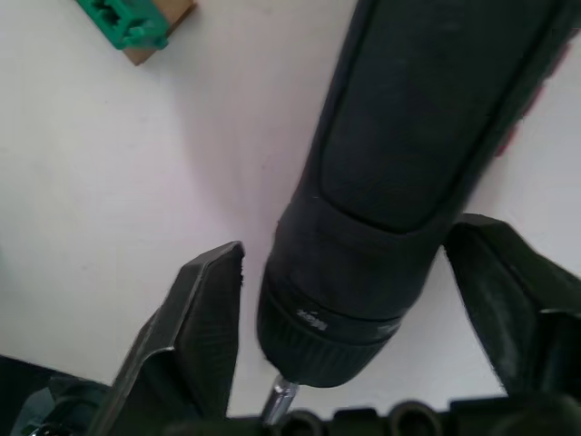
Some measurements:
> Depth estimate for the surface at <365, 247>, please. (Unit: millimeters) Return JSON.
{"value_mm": 78}
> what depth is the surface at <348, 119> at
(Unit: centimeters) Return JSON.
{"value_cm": 7.0}
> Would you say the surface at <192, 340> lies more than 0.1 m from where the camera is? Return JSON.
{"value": false}
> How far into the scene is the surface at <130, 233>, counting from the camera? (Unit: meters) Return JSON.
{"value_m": 0.133}
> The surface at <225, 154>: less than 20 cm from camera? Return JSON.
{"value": true}
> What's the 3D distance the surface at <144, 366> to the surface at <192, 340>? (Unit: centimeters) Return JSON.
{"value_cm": 0.9}
